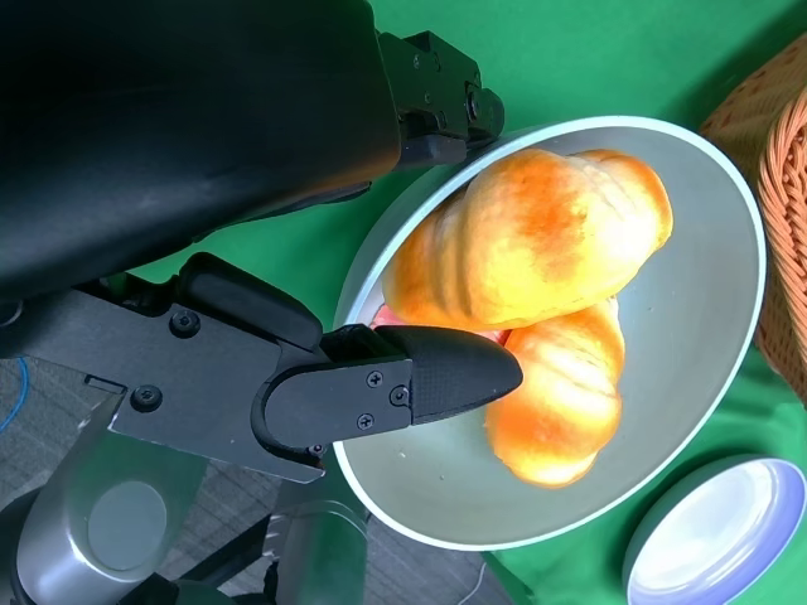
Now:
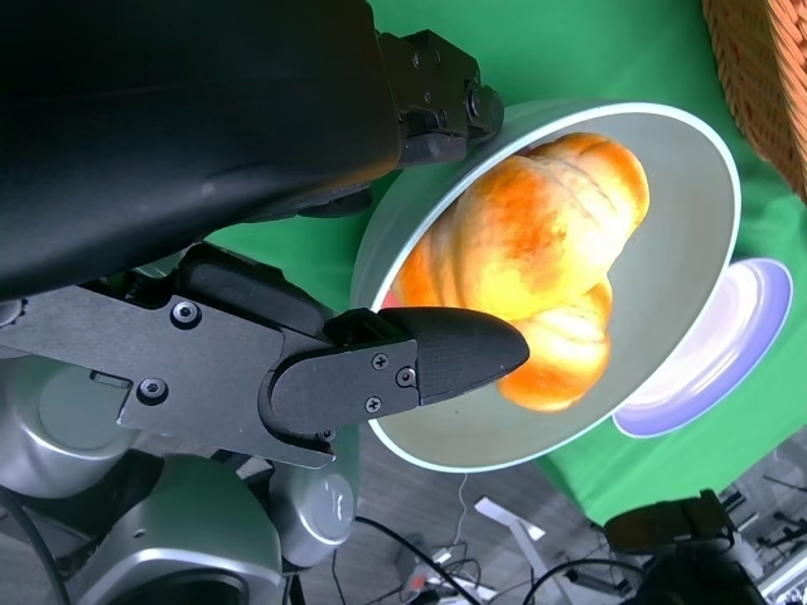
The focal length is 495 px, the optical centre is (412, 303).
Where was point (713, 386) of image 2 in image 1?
[728, 579]
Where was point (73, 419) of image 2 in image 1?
[114, 536]
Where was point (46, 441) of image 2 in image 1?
[86, 558]
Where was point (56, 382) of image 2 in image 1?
[108, 497]
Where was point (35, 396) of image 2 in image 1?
[88, 509]
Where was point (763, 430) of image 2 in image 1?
out of view
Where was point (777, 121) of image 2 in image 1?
[788, 350]
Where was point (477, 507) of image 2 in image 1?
out of view
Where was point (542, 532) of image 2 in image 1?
out of view
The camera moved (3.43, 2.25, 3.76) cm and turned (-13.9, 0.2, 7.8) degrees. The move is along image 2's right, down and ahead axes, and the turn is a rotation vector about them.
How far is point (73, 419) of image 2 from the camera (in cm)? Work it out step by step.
Same point in image 1: (114, 536)
Lens distortion: small
With the camera's turn undone = (114, 536) rotated by (13.9, -0.2, -7.8) degrees = (161, 437)
Shift in x = 161 - 73 = 88 px
Pixels from centre = 161 - 412 = -251 px
Depth = (focal length · move right - pixels from centre · move ahead) / shift = (495 · 3.43 - (-251) · 3.76) / 88 = (1697.85 - (-943.76)) / 88 = 2641.61 / 88 = 30.0 cm
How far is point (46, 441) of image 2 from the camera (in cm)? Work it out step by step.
Same point in image 1: (86, 558)
Lens distortion: small
With the camera's turn undone = (86, 558) rotated by (13.9, -0.2, -7.8) degrees = (141, 458)
Shift in x = 141 - 46 = 95 px
Pixels from centre = 141 - 412 = -271 px
Depth = (focal length · move right - pixels from centre · move ahead) / shift = (495 · 3.43 - (-271) · 3.76) / 95 = (1697.85 - (-1018.96)) / 95 = 2716.81 / 95 = 28.6 cm
